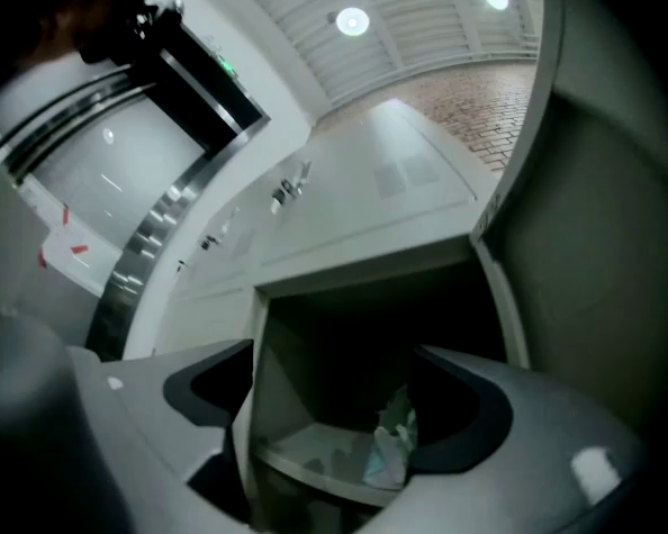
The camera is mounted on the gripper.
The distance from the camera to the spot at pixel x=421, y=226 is 13 cm.
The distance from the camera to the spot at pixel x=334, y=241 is 17 cm.
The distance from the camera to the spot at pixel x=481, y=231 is 9 cm.
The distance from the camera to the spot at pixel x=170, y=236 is 53 cm.
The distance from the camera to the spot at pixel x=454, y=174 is 13 cm.
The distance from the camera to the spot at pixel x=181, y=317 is 32 cm.
